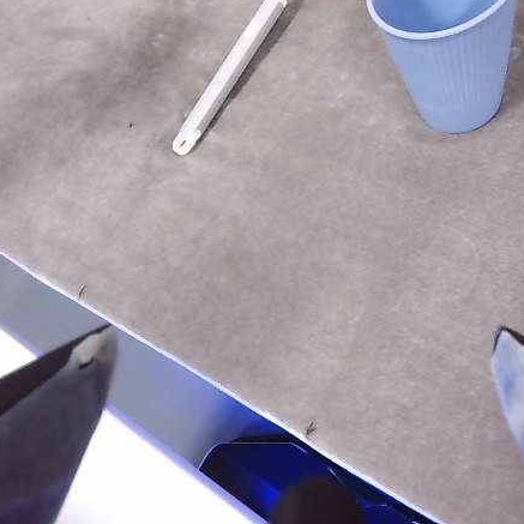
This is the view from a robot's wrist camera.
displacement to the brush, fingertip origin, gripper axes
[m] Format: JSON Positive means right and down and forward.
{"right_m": -0.063, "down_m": -0.038, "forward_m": 0.370}

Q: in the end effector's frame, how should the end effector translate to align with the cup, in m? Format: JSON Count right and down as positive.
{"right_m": 0.075, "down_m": -0.062}

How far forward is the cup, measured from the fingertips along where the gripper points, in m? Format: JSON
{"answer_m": 0.187}

